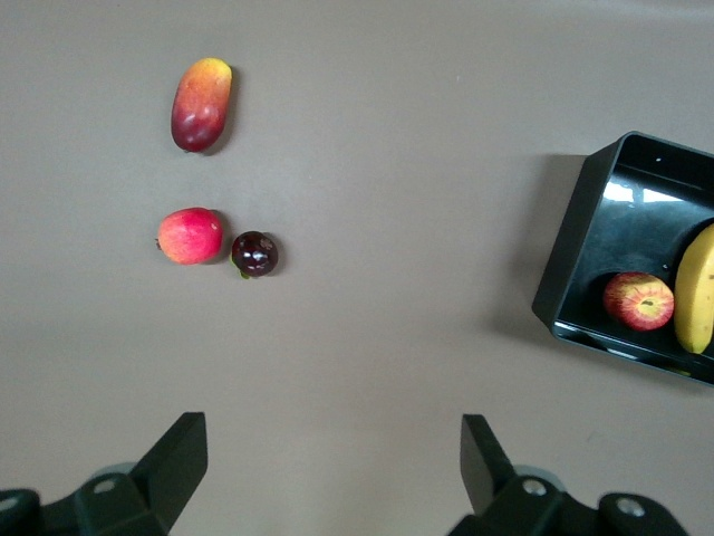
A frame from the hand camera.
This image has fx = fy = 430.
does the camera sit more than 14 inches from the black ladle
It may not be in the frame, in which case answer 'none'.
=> none
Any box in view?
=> yes
